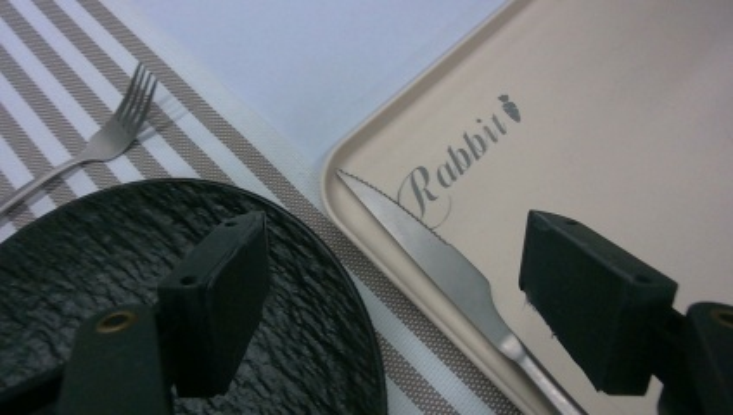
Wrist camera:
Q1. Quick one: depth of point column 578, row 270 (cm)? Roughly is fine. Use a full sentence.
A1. In camera coordinates, point column 578, row 270 has a depth of 7 cm.

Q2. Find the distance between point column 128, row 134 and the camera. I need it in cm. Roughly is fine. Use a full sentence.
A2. The image puts point column 128, row 134 at a depth of 22 cm.

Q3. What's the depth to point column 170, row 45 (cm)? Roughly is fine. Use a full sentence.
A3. The distance from the camera to point column 170, row 45 is 25 cm.

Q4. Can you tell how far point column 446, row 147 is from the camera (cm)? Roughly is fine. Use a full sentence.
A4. Point column 446, row 147 lies at roughly 22 cm from the camera.

